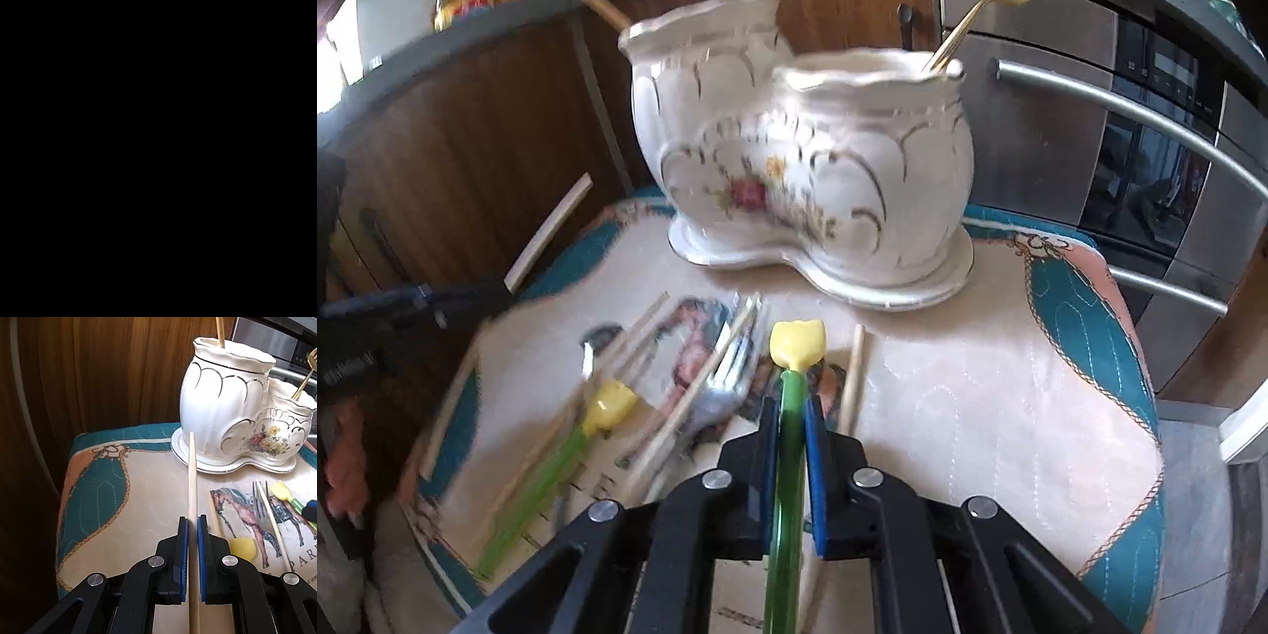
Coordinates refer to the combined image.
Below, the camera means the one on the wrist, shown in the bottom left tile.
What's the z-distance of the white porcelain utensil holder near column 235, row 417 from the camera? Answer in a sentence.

That's 16.9 centimeters.

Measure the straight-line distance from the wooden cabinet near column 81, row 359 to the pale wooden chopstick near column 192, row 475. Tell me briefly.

About 35.7 centimeters apart.

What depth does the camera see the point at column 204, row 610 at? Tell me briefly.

Somewhere near 13.3 centimeters.

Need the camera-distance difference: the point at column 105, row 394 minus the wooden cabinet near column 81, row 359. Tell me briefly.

7.1 centimeters more distance.

